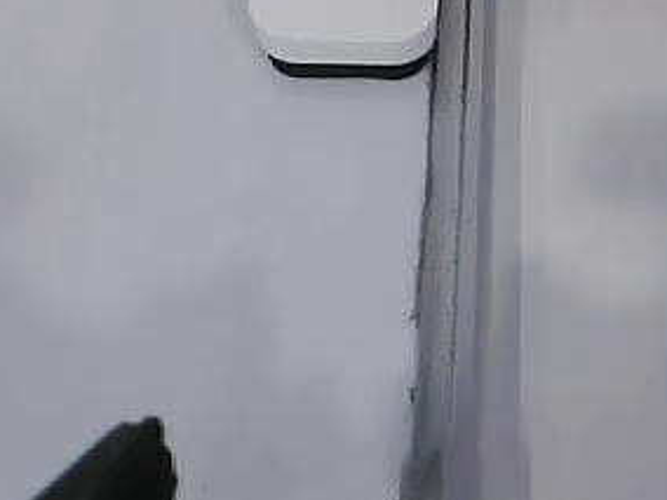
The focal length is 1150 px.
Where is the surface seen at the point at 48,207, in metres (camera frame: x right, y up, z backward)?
(-0.089, 0.013, -0.372)

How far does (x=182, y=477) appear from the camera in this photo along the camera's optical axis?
1.039 ft

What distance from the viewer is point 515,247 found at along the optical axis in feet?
1.16

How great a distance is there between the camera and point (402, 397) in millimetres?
320

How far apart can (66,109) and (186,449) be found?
13.4cm

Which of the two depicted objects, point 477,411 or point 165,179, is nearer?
point 477,411

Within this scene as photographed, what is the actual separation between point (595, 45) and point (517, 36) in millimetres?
27

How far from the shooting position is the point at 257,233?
1.175 feet

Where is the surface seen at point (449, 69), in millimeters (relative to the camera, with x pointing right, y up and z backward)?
(39, 61, -387)

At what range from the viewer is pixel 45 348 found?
34.3 centimetres

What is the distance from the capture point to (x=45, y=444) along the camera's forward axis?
1.069ft

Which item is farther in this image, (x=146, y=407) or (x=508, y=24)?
(x=508, y=24)

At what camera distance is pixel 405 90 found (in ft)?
1.26

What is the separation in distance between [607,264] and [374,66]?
10.5 cm

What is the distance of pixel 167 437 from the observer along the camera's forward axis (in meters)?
0.32

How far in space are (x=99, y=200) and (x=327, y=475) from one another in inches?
4.74

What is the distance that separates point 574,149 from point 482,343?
79mm

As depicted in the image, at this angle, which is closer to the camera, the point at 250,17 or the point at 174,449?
the point at 174,449

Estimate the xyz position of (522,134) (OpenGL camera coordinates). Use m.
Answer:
(0.063, 0.038, -0.378)

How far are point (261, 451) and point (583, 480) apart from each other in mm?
88

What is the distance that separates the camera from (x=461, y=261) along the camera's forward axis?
0.35 meters
